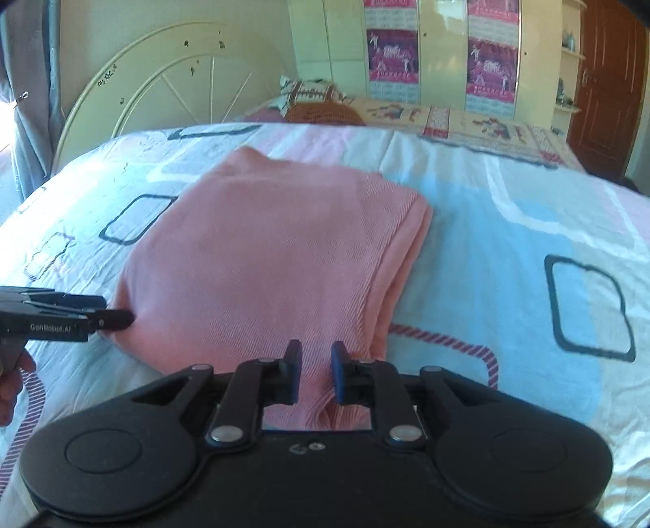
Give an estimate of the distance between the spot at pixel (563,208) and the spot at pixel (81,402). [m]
Roughly 0.570 m.
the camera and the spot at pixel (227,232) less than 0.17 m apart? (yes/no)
No.
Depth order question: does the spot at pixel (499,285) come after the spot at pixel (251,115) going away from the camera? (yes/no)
No.
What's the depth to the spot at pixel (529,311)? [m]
Roughly 0.206 m.
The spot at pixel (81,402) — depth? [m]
Roughly 0.186 m.
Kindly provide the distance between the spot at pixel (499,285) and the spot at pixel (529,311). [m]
Roughly 0.036 m.
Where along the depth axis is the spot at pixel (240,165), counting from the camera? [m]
Roughly 0.347 m.
